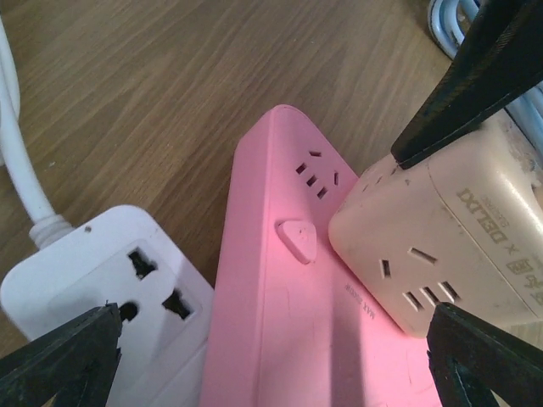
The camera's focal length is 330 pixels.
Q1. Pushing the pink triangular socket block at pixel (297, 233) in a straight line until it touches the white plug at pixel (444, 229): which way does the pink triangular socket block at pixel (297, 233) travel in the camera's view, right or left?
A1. right

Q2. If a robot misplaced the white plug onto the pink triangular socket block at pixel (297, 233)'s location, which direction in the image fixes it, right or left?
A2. right

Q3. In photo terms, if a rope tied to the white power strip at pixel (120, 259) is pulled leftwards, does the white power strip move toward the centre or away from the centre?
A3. away from the centre

